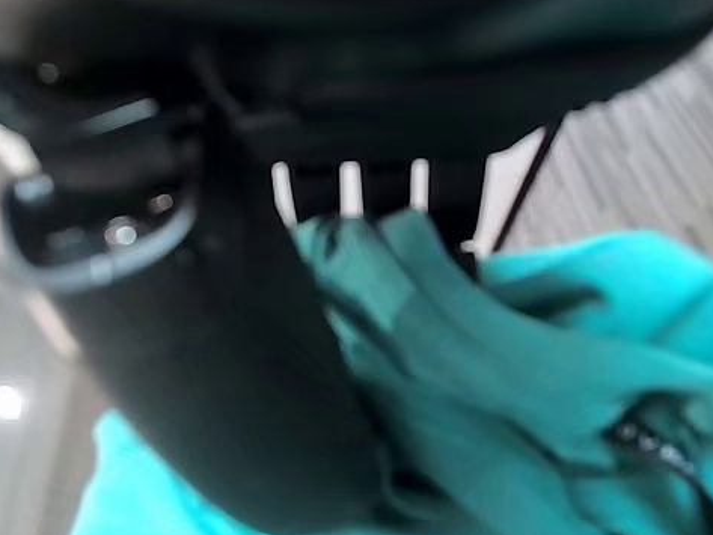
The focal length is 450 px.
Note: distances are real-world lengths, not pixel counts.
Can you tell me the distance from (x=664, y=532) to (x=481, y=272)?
0.070 m

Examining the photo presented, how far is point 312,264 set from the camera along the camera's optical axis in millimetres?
114

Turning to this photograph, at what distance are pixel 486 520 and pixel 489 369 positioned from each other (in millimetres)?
30

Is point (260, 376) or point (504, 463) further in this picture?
point (504, 463)

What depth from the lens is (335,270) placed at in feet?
0.364

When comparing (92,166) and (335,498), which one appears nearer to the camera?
(92,166)

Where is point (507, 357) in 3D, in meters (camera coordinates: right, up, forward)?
(0.034, -0.020, 0.101)

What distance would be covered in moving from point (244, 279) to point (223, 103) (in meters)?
0.023

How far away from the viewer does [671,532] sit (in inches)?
3.61

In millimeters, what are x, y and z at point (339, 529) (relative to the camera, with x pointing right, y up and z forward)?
(-3, -53, 91)

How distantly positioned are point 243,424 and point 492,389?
0.054m

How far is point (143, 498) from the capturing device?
10.5 cm

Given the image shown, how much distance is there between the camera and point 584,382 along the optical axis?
0.322 feet

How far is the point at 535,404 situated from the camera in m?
0.097

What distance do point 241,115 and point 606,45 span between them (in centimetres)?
4.7

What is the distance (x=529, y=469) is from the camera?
9.4cm

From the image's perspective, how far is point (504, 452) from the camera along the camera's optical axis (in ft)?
0.312

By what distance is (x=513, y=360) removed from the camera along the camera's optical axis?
0.101 meters

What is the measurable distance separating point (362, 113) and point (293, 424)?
0.164 ft

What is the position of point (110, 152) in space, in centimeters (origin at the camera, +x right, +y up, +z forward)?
(-3.0, 1.4, 5.7)

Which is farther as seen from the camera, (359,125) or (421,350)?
(421,350)
